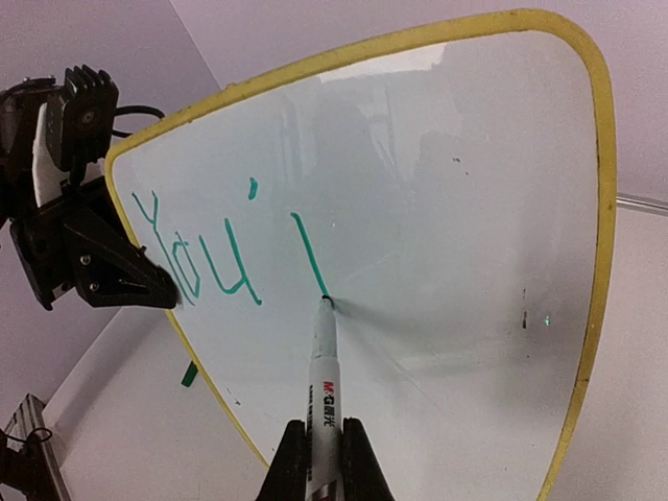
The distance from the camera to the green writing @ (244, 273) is 15.4 cm.
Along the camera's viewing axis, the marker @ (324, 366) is 11.1 cm out.
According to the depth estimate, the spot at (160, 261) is 17.7 cm from the camera.
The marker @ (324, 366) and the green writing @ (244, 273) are 6.1 cm apart.
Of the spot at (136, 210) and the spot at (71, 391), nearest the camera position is the spot at (136, 210).
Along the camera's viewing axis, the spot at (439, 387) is 13.9 cm out.
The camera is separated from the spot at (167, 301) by 18.2 cm.
